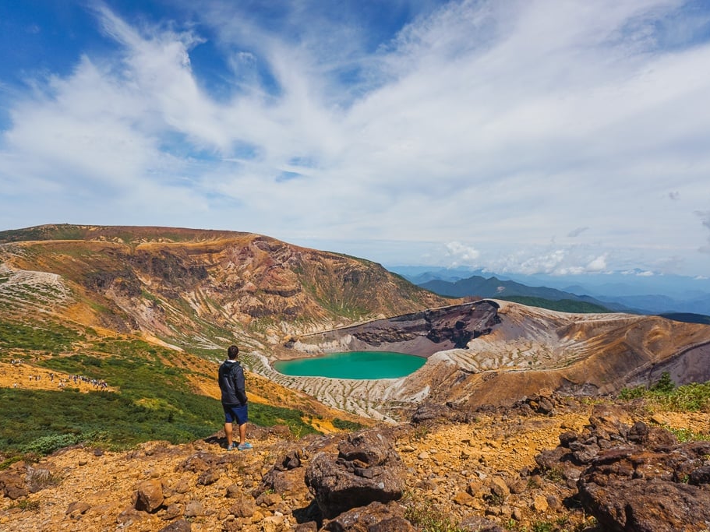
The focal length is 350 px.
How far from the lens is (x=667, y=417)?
867 centimetres

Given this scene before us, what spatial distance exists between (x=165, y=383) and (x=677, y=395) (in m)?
30.7

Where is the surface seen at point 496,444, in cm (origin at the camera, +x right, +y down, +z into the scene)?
(360, 450, 863)

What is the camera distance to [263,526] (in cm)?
593

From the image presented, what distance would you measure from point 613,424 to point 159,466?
38.0 ft

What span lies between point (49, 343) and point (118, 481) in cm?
3123

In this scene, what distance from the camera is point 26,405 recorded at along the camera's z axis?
15860 mm

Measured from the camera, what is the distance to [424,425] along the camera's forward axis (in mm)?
10619

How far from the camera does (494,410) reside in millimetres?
12887

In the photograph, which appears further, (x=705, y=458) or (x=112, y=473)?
(x=112, y=473)

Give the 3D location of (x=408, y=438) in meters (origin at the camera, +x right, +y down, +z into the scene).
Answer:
(1.49, 4.70, 9.41)

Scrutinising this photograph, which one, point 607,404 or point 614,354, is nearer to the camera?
point 607,404

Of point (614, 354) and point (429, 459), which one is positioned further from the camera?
point (614, 354)

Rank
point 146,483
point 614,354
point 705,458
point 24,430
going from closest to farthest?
point 705,458, point 146,483, point 24,430, point 614,354

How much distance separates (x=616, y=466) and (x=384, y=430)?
20.7 ft

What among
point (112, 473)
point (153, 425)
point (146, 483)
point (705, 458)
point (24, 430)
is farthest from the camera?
point (153, 425)

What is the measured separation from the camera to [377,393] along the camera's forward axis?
7787cm

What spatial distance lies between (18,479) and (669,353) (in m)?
89.5

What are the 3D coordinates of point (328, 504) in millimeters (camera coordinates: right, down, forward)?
(-411, 3902, 5727)

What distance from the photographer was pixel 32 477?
9.04 metres

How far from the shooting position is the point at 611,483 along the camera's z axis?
15.5 ft

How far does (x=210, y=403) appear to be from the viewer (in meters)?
25.4

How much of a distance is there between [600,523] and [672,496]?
94 cm
